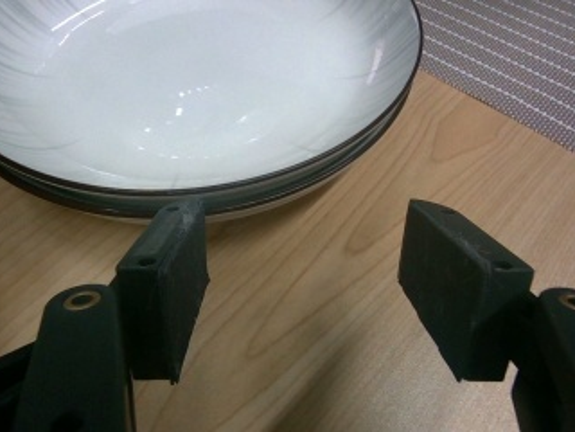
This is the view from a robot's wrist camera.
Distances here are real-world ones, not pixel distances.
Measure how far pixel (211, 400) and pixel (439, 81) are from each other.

About 6.8 inches.

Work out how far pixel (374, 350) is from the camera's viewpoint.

Looks like 4.8 inches.

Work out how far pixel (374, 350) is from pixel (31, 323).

Straight line: 4.3 inches.

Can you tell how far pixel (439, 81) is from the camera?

It's about 7.6 inches away.

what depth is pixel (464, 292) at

It's 3.0 inches away.

